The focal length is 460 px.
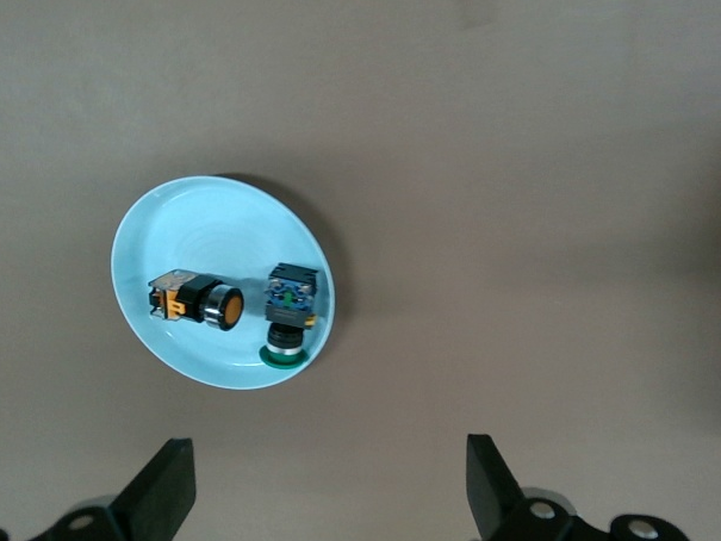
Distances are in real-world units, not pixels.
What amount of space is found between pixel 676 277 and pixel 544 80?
17.2cm

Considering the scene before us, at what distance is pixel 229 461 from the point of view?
461 mm

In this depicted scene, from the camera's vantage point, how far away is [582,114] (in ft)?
0.990

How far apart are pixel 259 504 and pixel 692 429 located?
0.407 metres

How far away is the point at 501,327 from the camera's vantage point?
36.5 cm

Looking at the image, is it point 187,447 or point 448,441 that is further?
point 448,441

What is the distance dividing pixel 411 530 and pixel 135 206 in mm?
396

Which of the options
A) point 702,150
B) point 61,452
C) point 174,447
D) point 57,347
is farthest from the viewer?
point 61,452

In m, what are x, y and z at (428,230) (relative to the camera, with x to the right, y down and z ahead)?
(0.051, -0.030, 0.345)

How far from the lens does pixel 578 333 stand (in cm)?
35.7

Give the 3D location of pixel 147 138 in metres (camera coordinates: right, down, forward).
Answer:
(-0.163, -0.101, 0.352)

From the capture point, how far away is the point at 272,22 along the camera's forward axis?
12.16 inches

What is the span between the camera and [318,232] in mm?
359

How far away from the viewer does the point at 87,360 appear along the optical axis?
17.34 inches

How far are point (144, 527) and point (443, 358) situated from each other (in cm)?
29.3

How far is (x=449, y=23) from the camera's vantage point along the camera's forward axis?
294 mm

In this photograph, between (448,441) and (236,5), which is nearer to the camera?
(236,5)

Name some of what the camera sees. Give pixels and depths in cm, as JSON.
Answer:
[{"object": "orange switch", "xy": [193, 300], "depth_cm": 34.9}, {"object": "pale blue dish", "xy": [168, 236], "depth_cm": 37.6}]
